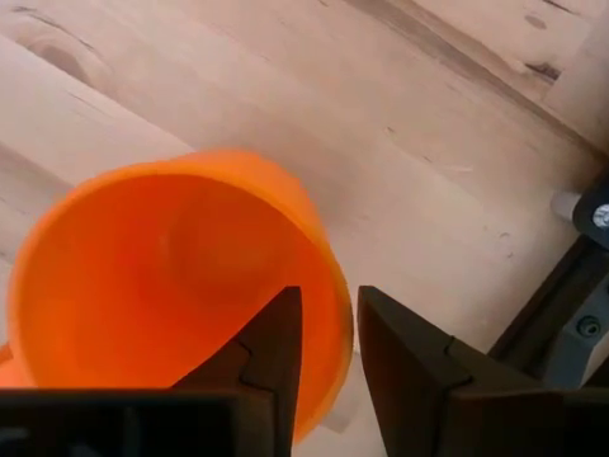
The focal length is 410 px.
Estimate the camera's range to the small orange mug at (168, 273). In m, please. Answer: Roughly 0.176 meters
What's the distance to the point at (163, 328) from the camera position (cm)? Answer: Roughly 15.7 centimeters
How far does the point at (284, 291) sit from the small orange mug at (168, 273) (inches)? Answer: Roughly 3.6 inches
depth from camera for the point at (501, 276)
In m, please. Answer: Roughly 0.199 meters
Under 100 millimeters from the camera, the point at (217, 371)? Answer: Yes
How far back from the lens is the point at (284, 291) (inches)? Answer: Roughly 4.0 inches
